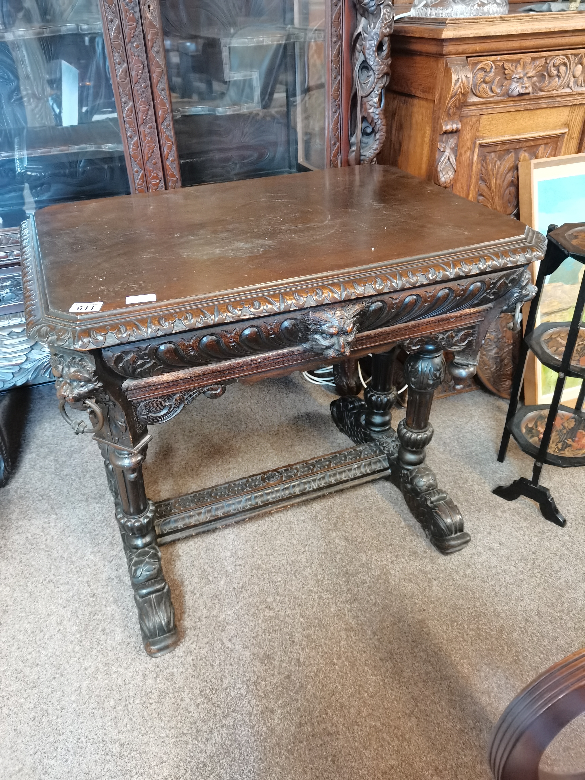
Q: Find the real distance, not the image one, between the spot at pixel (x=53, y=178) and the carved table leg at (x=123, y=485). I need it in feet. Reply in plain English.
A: Roughly 2.6ft in a straight line.
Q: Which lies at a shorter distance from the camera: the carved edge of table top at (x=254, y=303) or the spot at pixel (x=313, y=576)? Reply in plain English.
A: It's the carved edge of table top at (x=254, y=303).
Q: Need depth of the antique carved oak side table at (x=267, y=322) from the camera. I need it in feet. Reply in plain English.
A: Depth: 4.2ft.
